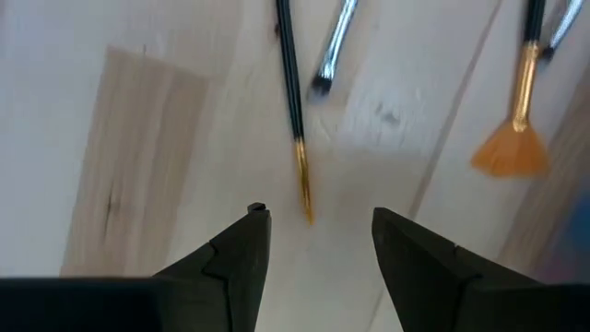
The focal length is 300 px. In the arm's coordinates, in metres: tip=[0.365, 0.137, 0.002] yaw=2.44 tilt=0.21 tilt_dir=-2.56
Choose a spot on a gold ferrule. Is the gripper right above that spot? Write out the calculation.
Gold ferrule: at (527, 68)
Where the gripper would land: (317, 205)
Error right in the picture ≈ 0.082 m
Error up in the picture ≈ 0.056 m
Picture right, in the arm's axes = (cos(yaw), sin(yaw)) = (cos(2.44), sin(2.44)) = (-0.764, 0.645)
Picture up, in the arm's axes = (-sin(yaw), cos(yaw)) = (-0.645, -0.764)
Move = error right * picture right + error up * picture up = 0.082 * (-0.764, 0.645) + 0.056 * (-0.645, -0.764) = (-0.099, 0.010) m
Target = tip + move = (0.365, 0.137) + (-0.099, 0.010) = (0.266, 0.147) m
Length of the move = sqrt((-0.099)^2 + 0.010^2) = 0.100 m
Lined up (within 0.02 m)? 0.100 >= 0.02, so no
